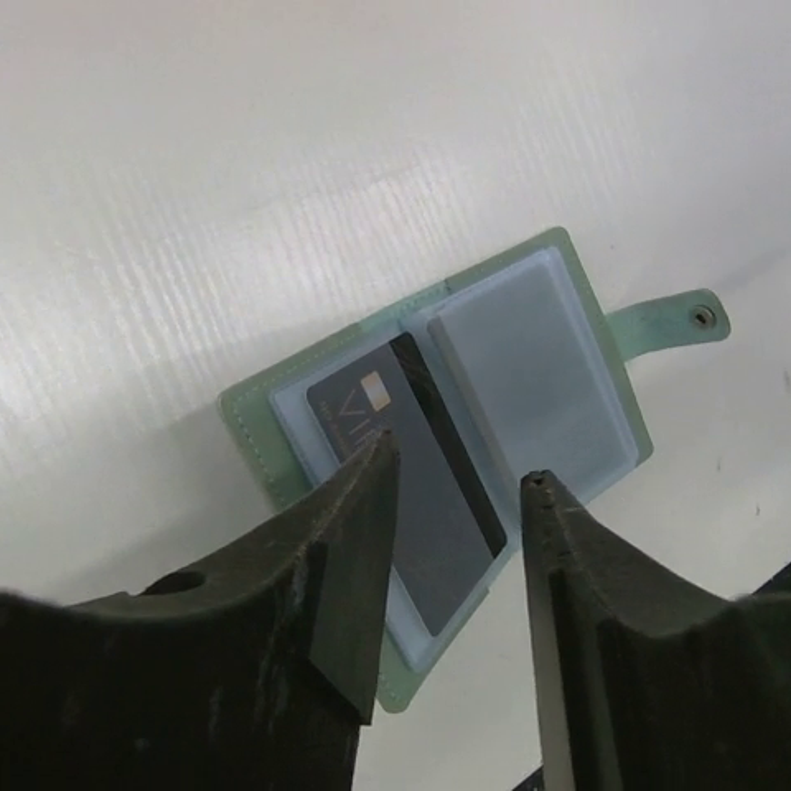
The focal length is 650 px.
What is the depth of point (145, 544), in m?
0.19
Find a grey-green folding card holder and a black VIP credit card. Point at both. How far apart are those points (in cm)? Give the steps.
Grey-green folding card holder: at (493, 371), depth: about 23.2 cm
Black VIP credit card: at (449, 528), depth: about 21.5 cm
Offset in the image plane: about 5.5 cm
Depth offset = 23.2 - 21.5 = 1.7 cm
Total distance = sqrt(offset in the image plane^2 + depth offset^2) = sqrt(5.5^2 + 1.7^2) = 5.8 cm
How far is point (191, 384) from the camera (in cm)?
19.5
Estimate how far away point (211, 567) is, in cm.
8.7
